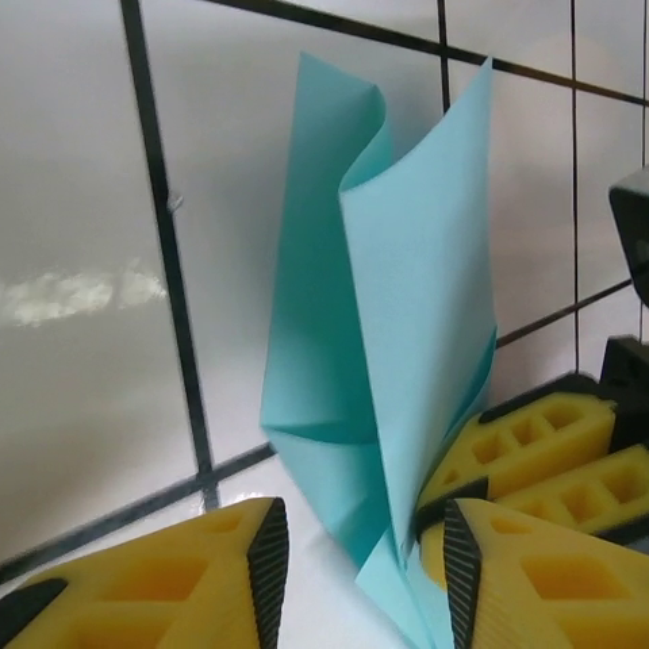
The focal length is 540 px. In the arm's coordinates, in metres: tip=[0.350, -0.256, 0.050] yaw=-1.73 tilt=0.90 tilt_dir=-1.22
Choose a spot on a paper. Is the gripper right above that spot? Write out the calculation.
Paper: pixel (388, 338)
Where the gripper would land: (233, 470)
Offset right in the picture ≈ 0.040 m
Offset up in the picture ≈ 0.028 m
Picture right, in the arm's axes = (cos(yaw), sin(yaw)) = (cos(-1.73), sin(-1.73)) = (-0.159, -0.987)
Picture up, in the arm's axes = (-sin(yaw), cos(yaw)) = (0.987, -0.159)
Move = offset right × picture right + offset up × picture up = 0.040 × (-0.159, -0.987) + 0.028 × (0.987, -0.159) = (0.021, -0.044) m
New position = tip + move = (0.350, -0.256) + (0.021, -0.044) = (0.371, -0.300) m
Length of the move = √(0.021² + (-0.044)²) = 0.049 m
Lined up (within 0.02 m)? 0.049 ≥ 0.02, so no
